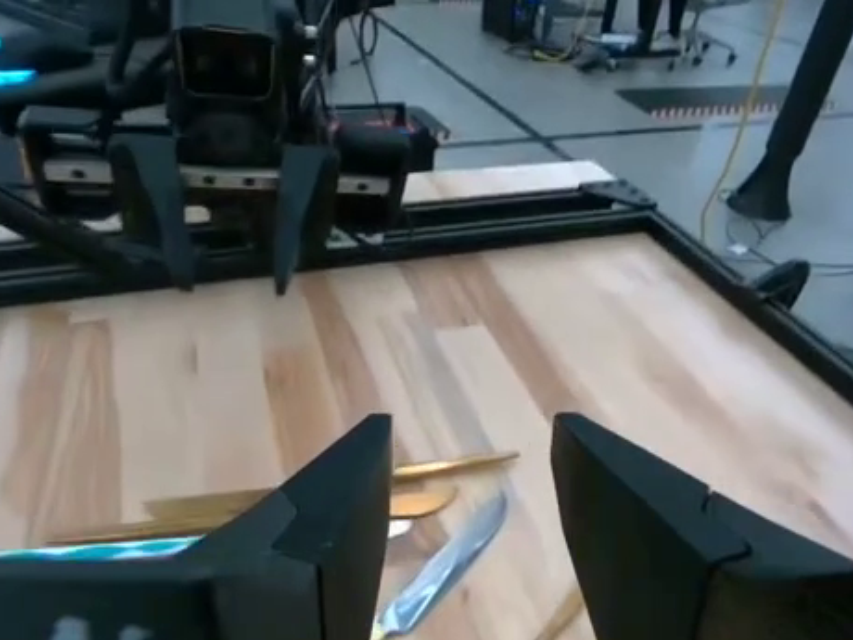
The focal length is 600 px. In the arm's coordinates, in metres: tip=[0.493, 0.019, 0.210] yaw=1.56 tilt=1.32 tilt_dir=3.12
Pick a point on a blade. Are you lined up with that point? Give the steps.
Blade: pixel (438, 557)
Spot straight below the gripper: below the picture
Error right in the picture ≈ 0.006 m
Error up in the picture ≈ 0.117 m
Picture right, in the arm's axes = (cos(yaw), sin(yaw)) = (cos(1.56), sin(1.56)) = (0.011, 1.000)
Picture up, in the arm's axes = (-sin(yaw), cos(yaw)) = (-1.000, 0.011)
Move = error right · picture right + error up · picture up = 0.006 · (0.011, 1.000) + 0.117 · (-1.000, 0.011) = (-0.117, 0.007) m
New position = tip + move = (0.493, 0.019) + (-0.117, 0.007) = (0.376, 0.026) m
Length of the move = √((-0.117)² + 0.007²) = 0.117 m
Lined up (within 0.02 m)? 0.117 ≥ 0.02, so no
